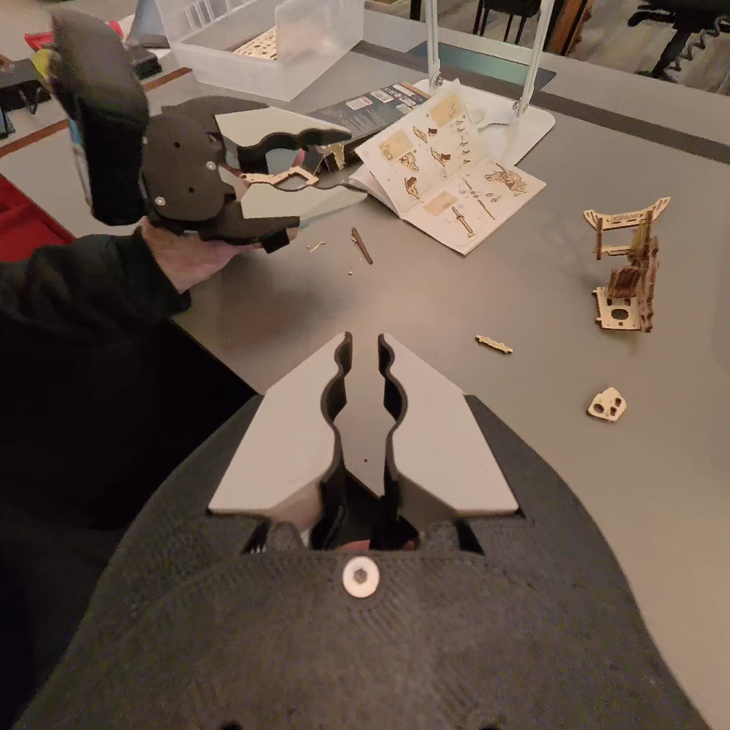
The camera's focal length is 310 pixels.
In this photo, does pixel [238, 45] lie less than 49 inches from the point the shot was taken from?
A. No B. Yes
B. Yes
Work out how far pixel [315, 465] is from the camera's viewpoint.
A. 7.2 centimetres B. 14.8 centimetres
A. 7.2 centimetres
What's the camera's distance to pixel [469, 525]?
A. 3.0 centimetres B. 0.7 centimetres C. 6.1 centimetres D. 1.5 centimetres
C. 6.1 centimetres
